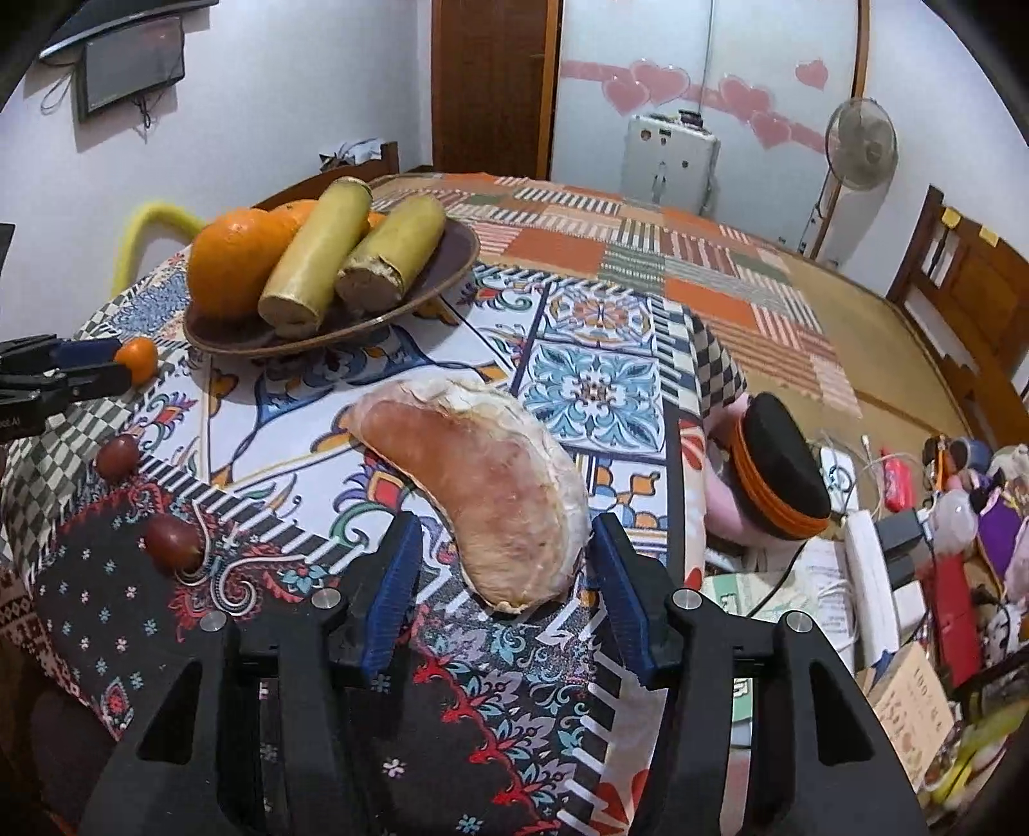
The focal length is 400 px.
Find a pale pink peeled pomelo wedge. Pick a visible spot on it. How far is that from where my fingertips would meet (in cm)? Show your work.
Where the fingertips would meet: at (505, 537), depth ≈ 12.9 cm
Pale pink peeled pomelo wedge: at (480, 499), depth ≈ 12.3 cm
Ahead = object depth - fingertip depth = 12.3 - 12.9 = -0.6 cm
Right of the fingertips ≈ -0.8 cm
Down from the fingertips ≈ -1.4 cm
Distance = sqrt(ahead^2 + right^2 + down^2) = sqrt((-0.6)^2 + (-0.8)^2 + (-1.4)^2) = 1.7 cm
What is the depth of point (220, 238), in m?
0.151
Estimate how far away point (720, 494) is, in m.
0.314
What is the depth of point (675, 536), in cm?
12.8
